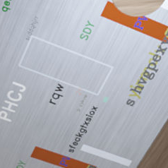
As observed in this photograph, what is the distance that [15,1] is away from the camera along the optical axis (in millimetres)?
347

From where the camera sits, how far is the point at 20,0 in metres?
0.347

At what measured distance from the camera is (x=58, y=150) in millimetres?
426

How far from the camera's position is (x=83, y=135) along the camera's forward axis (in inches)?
16.47

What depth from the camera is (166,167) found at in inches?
66.20

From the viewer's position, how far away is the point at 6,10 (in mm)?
351

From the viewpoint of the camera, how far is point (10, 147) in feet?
1.379
